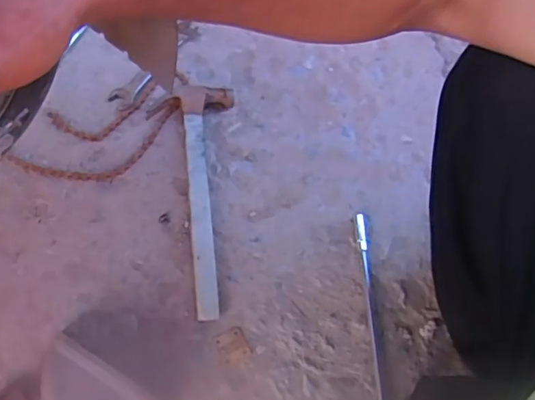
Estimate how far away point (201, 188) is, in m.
0.670
